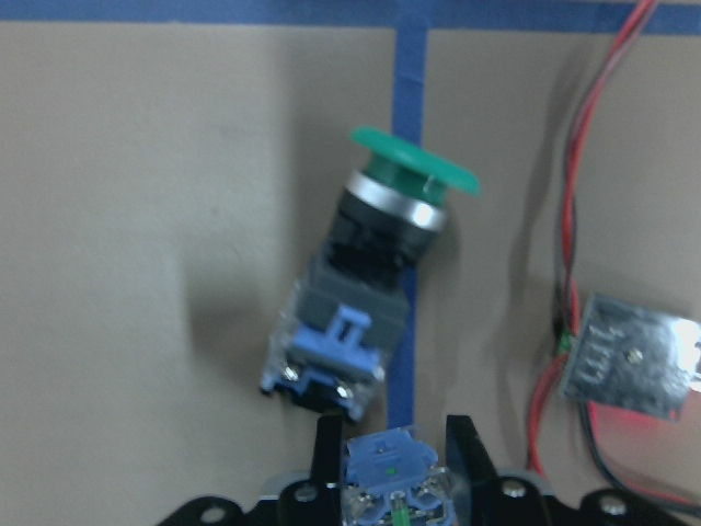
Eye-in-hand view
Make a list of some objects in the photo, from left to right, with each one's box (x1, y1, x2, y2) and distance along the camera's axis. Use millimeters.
blue tape: [387, 0, 434, 428], 158 mm
red and black wire: [528, 0, 701, 517], 165 mm

